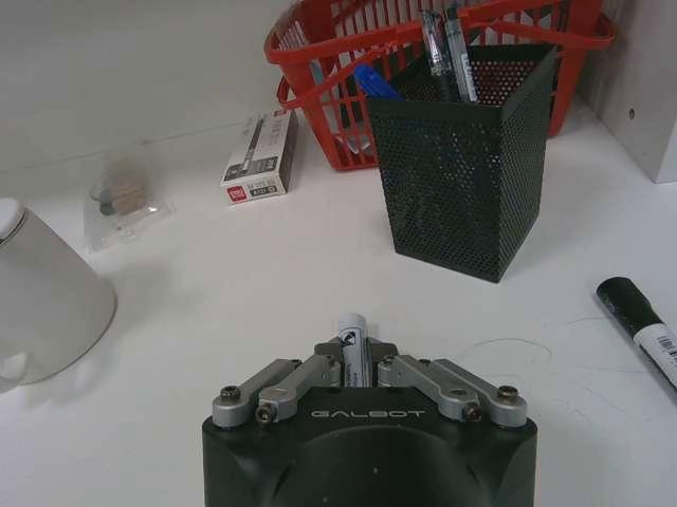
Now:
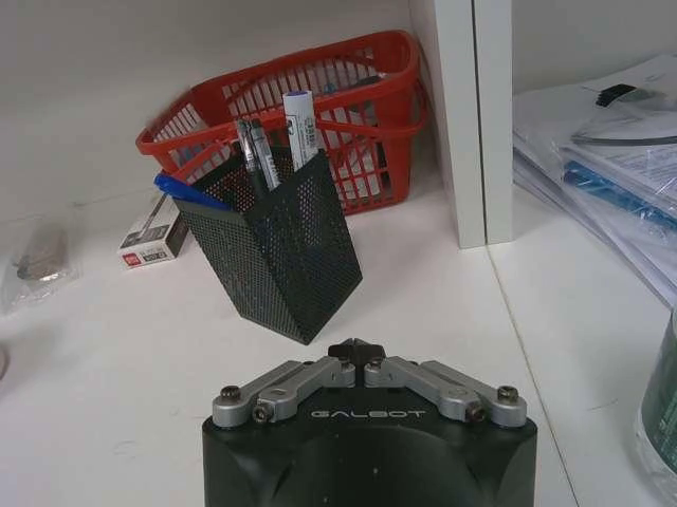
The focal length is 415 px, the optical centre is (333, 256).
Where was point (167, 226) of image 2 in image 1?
[275, 158]
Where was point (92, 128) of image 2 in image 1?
[173, 51]
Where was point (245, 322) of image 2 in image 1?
[405, 260]
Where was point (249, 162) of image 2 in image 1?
[435, 64]
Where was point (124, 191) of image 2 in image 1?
[199, 127]
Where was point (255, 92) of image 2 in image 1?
[367, 10]
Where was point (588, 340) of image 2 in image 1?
out of view
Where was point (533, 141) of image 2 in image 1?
out of view
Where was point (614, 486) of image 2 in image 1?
out of view
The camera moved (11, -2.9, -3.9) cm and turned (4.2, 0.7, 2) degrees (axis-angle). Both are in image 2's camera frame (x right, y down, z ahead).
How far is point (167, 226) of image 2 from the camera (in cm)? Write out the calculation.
In image 1: (275, 158)
Lens distortion: small
Corrected for the turn = (275, 158) rotated by (-4.2, -0.7, -2) degrees = (268, 192)
Disparity in x = 268 - 167 = 101 px
Pixels from centre = 268 - 333 = -65 px
Depth = (focal length · move right - pixels from centre · move ahead) / disparity = (415 · 11 - (-65) · (-3.9)) / 101 = (4565 - 253.5) / 101 = 4311.5 / 101 = 42.7 cm
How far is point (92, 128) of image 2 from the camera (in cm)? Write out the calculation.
In image 1: (173, 51)
Lens distortion: small
Corrected for the turn = (173, 51) rotated by (-4.2, -0.7, -2) degrees = (166, 92)
Disparity in x = 166 - 92 = 74 px
Pixels from centre = 166 - 333 = -167 px
Depth = (focal length · move right - pixels from centre · move ahead) / disparity = (415 · 11 - (-167) · (-3.9)) / 74 = (4565 - 651.3) / 74 = 3913.7 / 74 = 52.9 cm
